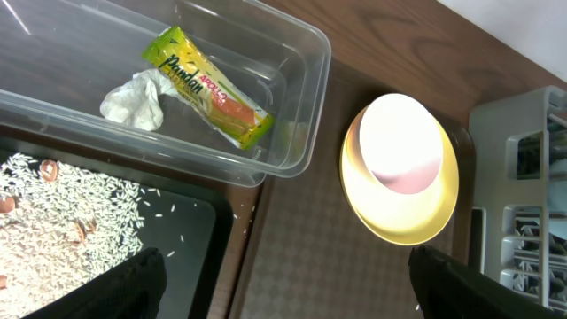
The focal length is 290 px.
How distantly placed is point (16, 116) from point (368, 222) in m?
0.367

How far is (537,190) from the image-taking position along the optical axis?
342mm

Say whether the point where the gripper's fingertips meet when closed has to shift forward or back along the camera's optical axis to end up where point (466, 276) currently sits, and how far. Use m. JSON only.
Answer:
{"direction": "back", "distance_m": 0.025}

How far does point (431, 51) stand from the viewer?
448 mm

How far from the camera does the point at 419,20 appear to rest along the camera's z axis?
1.471 feet

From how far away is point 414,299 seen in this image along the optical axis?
364mm

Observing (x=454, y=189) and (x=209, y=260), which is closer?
(x=209, y=260)

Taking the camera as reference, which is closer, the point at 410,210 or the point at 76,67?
the point at 76,67

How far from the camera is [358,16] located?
405 millimetres

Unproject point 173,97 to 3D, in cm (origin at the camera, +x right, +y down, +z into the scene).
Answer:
(-11.2, -6.1, 28.3)

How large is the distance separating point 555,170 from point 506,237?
0.324 ft

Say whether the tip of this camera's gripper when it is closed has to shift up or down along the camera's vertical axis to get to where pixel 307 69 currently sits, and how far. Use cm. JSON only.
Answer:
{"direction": "up", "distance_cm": 11.8}

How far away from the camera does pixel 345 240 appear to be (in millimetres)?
342

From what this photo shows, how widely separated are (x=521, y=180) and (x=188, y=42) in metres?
0.425

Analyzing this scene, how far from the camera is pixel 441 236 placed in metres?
0.394

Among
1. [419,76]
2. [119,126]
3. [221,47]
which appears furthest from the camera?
[419,76]

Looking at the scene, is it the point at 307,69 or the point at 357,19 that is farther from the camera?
the point at 357,19

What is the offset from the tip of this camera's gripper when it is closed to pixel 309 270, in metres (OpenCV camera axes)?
(0.027, 0.089, 0.225)

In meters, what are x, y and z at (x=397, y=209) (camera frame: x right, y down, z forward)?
(0.144, 0.064, 0.372)

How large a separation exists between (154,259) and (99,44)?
10.93 inches

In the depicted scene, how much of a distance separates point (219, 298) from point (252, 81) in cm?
23.1

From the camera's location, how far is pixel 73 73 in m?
0.268

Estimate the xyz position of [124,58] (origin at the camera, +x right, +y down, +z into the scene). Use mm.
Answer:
(-162, -102, 286)

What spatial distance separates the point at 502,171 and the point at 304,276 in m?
0.302

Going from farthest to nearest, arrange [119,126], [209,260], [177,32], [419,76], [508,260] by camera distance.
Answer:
[419,76], [508,260], [209,260], [177,32], [119,126]

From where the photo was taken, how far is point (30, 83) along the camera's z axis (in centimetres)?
25.5

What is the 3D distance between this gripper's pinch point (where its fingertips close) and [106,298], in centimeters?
5.0
